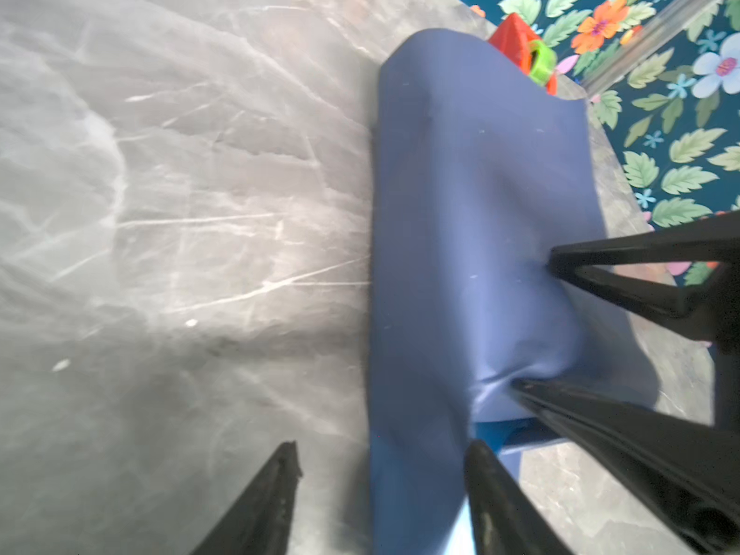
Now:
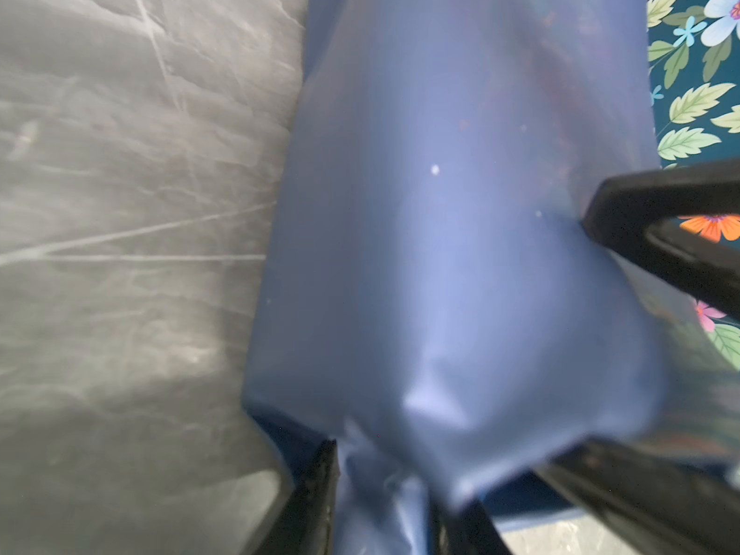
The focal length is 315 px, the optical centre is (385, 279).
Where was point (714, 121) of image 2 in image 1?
[710, 160]
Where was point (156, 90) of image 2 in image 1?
[321, 197]
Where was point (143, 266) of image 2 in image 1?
[325, 287]
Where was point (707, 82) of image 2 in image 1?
[701, 127]
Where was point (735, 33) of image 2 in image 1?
[721, 87]
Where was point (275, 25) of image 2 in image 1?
[369, 146]
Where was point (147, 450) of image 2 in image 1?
[335, 374]
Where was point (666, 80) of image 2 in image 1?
[665, 126]
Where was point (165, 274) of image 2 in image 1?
[334, 291]
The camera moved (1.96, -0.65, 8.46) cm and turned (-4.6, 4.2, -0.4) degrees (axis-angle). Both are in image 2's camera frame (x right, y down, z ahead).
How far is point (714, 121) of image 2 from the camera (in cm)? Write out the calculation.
Match in image 1: (710, 160)
Lens distortion: small, but non-square pixels can throw off triangulation
Depth ≈ 47.6 cm
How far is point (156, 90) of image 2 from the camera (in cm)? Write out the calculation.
Match in image 1: (321, 197)
Lens distortion: small, but non-square pixels can throw off triangulation
Depth ≈ 9.9 cm
